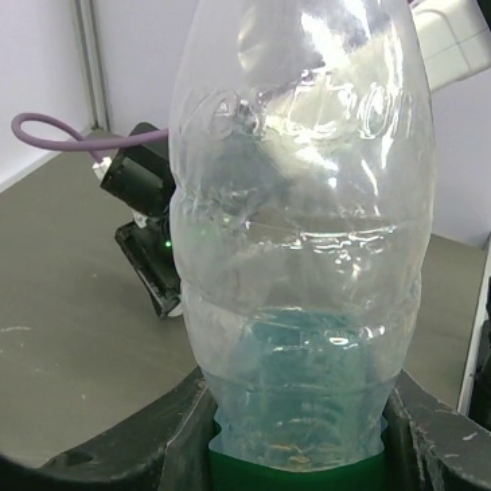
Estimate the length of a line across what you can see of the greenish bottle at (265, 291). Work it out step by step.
True size ~ 4.5 cm
Opposite edges: (182, 291), (420, 291)
Size in pixels = 420 - 182 = 238 px
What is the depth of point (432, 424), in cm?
9.0
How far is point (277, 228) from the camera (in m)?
0.086
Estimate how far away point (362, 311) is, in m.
0.091
